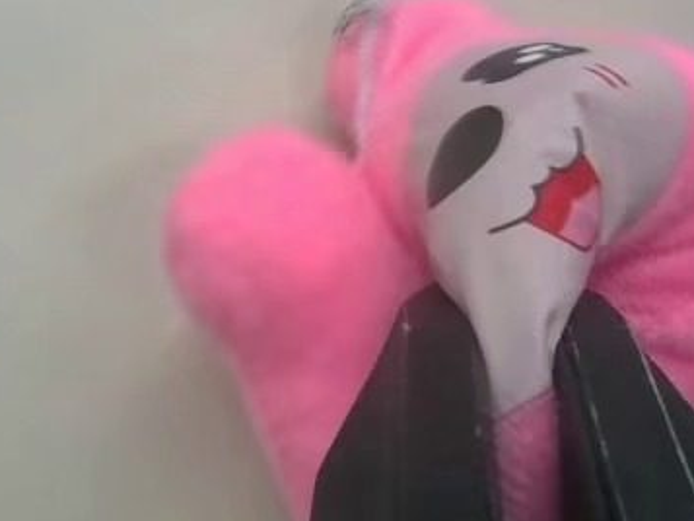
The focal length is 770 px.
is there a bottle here no
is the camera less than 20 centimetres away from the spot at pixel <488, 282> yes
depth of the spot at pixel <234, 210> 9.8 centimetres
